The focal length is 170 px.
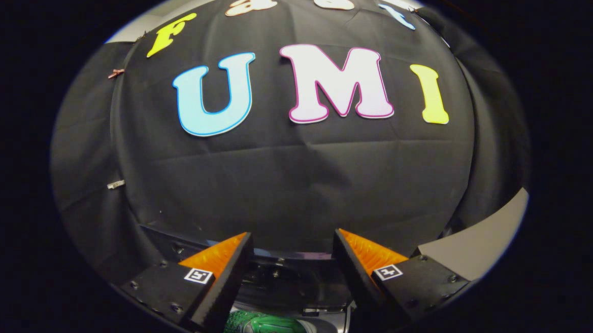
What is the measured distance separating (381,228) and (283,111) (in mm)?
594

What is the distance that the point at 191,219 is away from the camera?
556 mm

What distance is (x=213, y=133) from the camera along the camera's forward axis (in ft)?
1.56

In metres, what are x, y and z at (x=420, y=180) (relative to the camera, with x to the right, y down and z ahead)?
(0.465, 0.057, 0.495)

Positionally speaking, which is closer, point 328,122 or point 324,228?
point 328,122

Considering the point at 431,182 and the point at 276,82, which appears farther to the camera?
the point at 431,182

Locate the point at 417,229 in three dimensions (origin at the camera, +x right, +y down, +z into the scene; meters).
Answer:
(0.538, 0.319, 0.538)

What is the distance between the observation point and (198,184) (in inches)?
20.42

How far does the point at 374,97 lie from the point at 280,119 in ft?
1.01

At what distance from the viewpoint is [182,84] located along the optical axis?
0.43 m

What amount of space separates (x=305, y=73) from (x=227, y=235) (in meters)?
0.72

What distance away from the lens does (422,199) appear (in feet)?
1.68

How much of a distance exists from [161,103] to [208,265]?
27.61 inches

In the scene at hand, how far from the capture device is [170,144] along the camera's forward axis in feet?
1.59

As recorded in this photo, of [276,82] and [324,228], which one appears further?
[324,228]

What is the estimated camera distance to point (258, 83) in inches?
17.22

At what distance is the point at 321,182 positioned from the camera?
1.661 feet

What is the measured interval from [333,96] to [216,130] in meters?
0.38

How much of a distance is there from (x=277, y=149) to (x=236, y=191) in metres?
0.21

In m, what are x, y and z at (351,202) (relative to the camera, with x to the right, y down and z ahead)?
(0.182, 0.136, 0.518)

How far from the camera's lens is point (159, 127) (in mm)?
468
